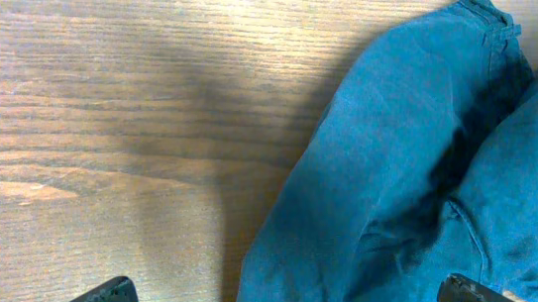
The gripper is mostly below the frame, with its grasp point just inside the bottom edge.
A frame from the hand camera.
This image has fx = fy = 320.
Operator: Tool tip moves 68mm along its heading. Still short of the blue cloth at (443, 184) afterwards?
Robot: Yes.
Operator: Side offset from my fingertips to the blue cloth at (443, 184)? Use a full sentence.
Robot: The left/right gap between the gripper fingers and the blue cloth at (443, 184) measures 121mm right.
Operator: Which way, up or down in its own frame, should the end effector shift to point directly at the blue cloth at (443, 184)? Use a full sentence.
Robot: In the gripper's frame, pointing straight at the blue cloth at (443, 184) requires the gripper to move down.
